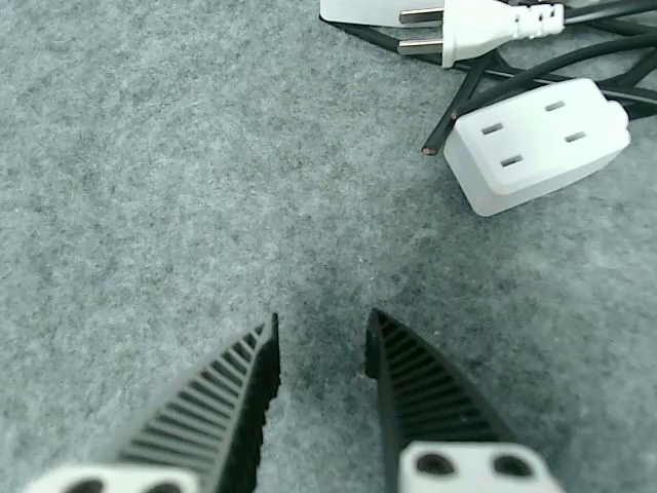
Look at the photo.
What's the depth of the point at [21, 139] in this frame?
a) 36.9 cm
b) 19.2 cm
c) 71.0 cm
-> b
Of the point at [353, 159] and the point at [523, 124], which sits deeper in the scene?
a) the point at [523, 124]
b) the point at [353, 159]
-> b
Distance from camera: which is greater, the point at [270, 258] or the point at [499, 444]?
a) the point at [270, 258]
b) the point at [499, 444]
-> a
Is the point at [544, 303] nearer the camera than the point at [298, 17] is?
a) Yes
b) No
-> a
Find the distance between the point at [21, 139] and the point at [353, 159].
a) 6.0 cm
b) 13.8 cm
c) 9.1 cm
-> b
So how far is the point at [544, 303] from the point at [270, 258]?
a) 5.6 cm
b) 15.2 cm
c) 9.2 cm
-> c
